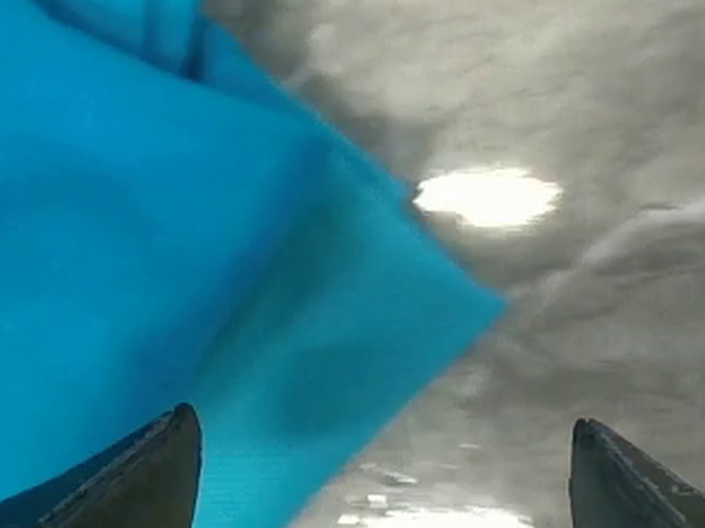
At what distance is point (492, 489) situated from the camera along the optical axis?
194 mm

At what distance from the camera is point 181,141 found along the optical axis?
163 mm

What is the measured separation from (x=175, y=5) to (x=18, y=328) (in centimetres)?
6.8

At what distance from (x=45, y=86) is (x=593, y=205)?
0.111 m

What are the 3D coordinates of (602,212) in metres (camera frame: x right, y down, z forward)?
(0.053, -0.011, 0.182)

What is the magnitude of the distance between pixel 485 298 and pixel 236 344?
2.07 inches

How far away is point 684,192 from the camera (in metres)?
0.177

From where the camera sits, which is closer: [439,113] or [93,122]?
[93,122]

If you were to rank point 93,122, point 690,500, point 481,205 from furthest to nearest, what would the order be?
point 481,205
point 93,122
point 690,500

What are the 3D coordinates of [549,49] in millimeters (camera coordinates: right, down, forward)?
(41, -45, 182)

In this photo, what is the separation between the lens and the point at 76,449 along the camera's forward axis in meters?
0.171

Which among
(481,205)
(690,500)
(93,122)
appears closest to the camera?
(690,500)

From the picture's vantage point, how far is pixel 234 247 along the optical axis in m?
0.165

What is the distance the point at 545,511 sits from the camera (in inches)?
7.55

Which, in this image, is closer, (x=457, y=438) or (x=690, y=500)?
(x=690, y=500)

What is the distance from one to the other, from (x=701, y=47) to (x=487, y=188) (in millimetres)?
52

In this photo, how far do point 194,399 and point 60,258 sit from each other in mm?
38

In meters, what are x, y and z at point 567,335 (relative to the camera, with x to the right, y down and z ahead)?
(0.047, 0.016, 0.187)

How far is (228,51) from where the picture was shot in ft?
0.578

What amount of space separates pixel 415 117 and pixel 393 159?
0.010 meters

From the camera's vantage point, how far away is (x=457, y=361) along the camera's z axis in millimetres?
194

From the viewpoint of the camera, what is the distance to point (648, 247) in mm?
180
